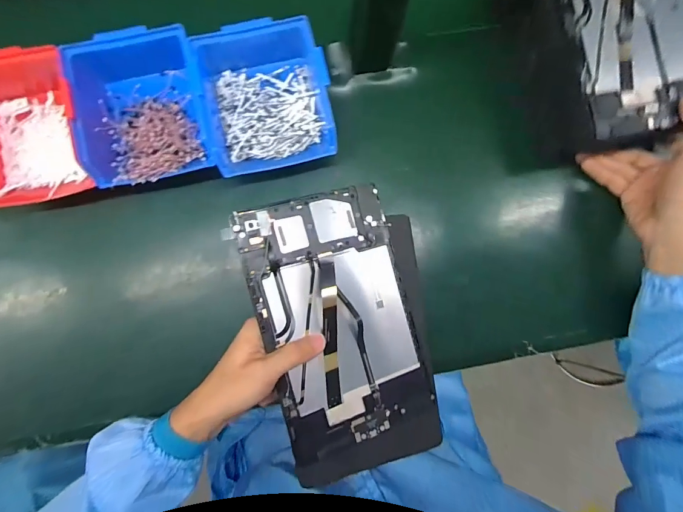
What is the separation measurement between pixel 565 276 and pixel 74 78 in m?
0.563

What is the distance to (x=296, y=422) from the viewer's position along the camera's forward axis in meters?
0.338

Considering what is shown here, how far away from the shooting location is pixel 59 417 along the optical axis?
40.9 cm

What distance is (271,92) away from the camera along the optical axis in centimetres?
42.1

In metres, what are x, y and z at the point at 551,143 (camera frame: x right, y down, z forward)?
(0.244, -0.131, 0.432)

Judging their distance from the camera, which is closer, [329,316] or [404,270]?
[329,316]

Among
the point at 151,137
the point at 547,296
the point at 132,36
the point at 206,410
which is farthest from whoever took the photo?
the point at 547,296

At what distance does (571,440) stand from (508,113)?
1.023m

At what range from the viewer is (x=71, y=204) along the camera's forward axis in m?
0.409

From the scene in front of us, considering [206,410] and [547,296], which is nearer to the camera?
[206,410]

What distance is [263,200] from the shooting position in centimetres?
43.4

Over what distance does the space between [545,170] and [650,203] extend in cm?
10.9

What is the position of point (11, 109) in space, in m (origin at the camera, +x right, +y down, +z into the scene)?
(-0.361, -0.161, 0.406)

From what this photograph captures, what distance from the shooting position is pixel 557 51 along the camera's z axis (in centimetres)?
38.3

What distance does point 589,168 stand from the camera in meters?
0.428

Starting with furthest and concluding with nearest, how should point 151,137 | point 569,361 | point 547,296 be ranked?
point 569,361
point 547,296
point 151,137

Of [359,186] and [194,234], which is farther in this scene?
[194,234]

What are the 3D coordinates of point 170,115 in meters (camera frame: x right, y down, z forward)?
(-0.184, -0.151, 0.399)

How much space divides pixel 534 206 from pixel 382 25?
27.2 cm

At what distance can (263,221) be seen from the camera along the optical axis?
343 mm

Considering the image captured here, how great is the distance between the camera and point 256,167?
0.401 metres

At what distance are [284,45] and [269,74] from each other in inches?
1.61

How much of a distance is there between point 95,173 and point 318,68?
0.806 ft
